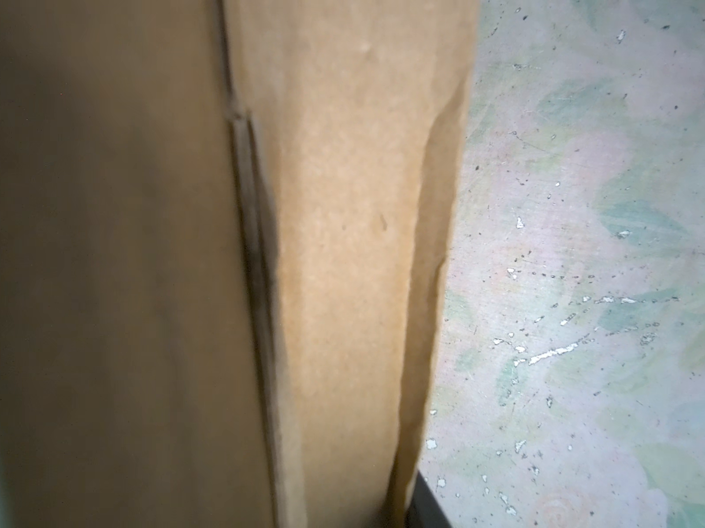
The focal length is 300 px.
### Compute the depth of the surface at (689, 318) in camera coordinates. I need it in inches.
Approx. 7.8 in.

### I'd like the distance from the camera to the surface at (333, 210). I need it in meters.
Approx. 0.053 m.

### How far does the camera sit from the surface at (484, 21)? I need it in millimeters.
Approx. 206 mm.

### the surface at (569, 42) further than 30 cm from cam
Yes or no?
No.

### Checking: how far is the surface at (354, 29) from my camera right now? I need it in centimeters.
Approx. 5.0 cm.

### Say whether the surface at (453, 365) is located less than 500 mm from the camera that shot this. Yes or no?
Yes.

